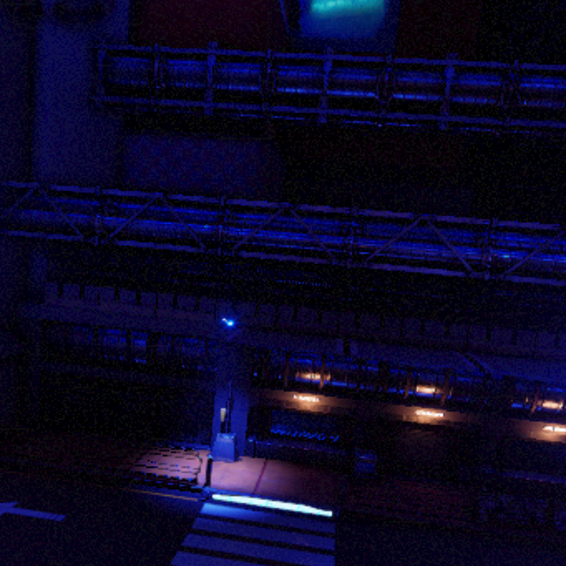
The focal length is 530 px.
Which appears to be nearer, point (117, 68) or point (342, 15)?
point (117, 68)

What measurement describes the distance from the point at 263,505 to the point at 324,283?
9040 mm

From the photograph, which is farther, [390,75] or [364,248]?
[390,75]

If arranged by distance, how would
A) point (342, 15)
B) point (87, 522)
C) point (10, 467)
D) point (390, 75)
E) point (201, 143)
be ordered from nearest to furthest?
point (87, 522), point (10, 467), point (390, 75), point (201, 143), point (342, 15)

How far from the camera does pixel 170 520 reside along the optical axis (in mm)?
16413

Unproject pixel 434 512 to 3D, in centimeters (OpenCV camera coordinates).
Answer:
(545, 835, 1861)

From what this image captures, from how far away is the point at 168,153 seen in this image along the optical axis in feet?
84.5

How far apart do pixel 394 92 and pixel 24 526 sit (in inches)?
846

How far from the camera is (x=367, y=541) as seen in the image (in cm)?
1634

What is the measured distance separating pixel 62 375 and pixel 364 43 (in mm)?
25437

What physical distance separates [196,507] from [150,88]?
17793 millimetres

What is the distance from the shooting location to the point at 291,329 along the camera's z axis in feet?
71.8

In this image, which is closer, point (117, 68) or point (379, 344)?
point (379, 344)

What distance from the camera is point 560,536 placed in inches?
696

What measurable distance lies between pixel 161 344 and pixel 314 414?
7291 mm

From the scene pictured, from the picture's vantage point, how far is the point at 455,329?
21.3 m

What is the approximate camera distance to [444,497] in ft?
65.8

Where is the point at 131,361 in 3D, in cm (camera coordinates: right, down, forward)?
(-674, 355, 2316)

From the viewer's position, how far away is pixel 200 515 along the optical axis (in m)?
17.0

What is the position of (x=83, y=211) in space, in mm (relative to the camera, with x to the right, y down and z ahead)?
(-8304, -2850, 22242)

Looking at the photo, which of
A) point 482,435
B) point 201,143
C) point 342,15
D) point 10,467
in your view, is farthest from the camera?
point 342,15

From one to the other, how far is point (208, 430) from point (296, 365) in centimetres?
491

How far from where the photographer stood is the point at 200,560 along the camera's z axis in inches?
564
